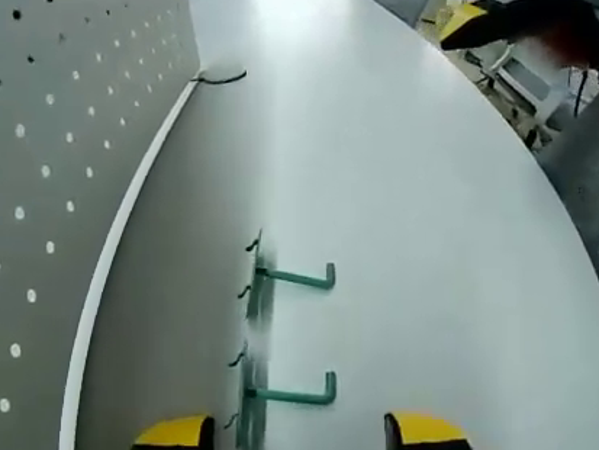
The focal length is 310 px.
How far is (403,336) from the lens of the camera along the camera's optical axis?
136 mm

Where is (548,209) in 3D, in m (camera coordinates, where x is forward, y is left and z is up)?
(0.197, -0.210, 0.023)

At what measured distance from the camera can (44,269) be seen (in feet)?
0.344

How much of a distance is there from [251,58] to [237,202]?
0.270 metres

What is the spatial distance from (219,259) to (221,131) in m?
0.129

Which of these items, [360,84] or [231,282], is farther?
[360,84]

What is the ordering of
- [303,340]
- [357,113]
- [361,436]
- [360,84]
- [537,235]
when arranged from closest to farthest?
[361,436], [303,340], [537,235], [357,113], [360,84]

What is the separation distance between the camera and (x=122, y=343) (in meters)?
0.131

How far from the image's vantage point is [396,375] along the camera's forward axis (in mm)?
123

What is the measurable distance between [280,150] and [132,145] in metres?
0.109

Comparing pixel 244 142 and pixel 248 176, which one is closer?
pixel 248 176

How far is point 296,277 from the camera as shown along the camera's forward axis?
0.501 feet

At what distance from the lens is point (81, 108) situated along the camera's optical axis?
0.426ft

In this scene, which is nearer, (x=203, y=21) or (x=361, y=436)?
(x=361, y=436)

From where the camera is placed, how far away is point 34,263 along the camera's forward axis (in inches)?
3.86

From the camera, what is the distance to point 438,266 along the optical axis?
16.1 cm

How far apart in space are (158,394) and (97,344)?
48mm

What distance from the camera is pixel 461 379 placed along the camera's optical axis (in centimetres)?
12.0

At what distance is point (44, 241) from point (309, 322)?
0.135m

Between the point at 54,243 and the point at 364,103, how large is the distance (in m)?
0.270

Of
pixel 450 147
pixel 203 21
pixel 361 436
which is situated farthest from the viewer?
pixel 203 21

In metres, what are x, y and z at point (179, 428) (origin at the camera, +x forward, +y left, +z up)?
(0.084, 0.043, -0.070)

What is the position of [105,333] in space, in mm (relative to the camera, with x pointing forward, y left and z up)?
(134, 106, -54)
